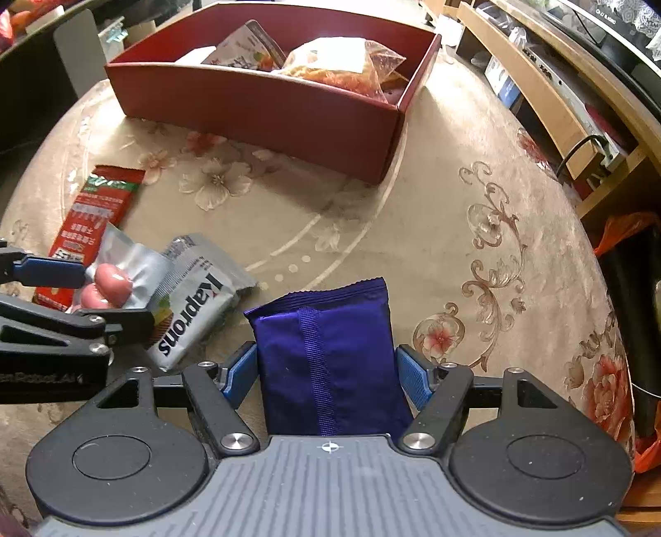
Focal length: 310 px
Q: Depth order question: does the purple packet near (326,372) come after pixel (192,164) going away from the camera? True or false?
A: False.
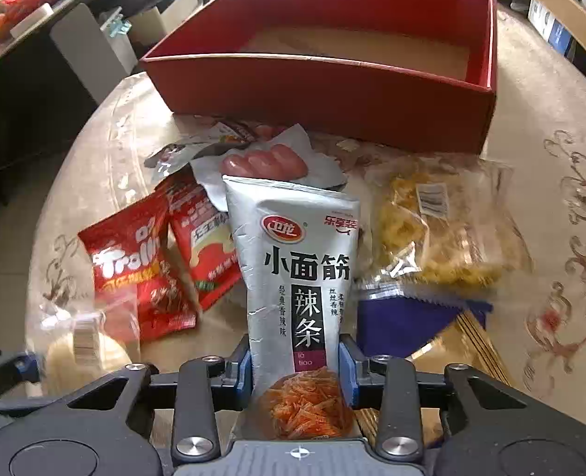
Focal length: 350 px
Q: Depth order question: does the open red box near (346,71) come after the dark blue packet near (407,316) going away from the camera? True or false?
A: True.
